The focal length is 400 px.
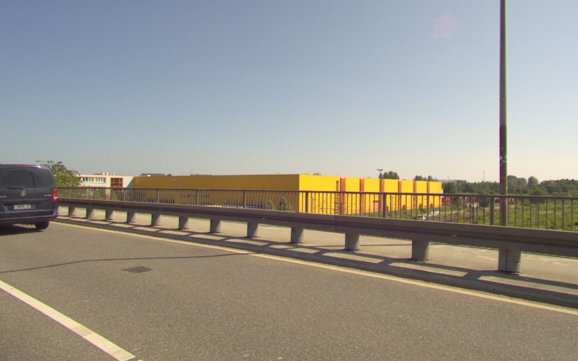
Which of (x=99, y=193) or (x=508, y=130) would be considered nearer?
(x=508, y=130)

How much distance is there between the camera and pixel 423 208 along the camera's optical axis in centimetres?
920

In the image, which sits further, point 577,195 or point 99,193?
point 99,193

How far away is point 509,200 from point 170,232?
25.9ft

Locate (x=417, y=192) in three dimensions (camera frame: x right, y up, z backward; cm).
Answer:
(300, -27, -919)

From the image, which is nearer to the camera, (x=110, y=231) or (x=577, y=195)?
(x=577, y=195)

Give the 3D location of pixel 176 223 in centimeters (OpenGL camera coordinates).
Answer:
(-348, -128, -1248)

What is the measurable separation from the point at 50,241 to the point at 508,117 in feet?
35.0

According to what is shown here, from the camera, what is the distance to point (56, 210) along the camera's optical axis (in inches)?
392

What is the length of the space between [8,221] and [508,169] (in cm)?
1102

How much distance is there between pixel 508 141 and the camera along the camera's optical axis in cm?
823

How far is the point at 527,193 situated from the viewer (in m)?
7.68

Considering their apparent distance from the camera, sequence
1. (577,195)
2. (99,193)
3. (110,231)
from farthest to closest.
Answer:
(99,193) > (110,231) > (577,195)

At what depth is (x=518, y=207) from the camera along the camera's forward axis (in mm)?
7852

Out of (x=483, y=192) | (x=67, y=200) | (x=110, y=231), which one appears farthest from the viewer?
(x=110, y=231)

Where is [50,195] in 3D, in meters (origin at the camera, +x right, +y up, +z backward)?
(-5.82, -0.36, -9.83)

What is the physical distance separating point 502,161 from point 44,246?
10.2 meters

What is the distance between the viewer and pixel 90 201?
1327cm

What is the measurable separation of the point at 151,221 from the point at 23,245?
435cm

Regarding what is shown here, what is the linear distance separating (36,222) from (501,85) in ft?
35.9

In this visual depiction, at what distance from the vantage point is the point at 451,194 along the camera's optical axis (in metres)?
8.70

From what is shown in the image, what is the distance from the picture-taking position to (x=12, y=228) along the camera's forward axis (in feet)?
30.3

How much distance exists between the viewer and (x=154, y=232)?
34.1 feet
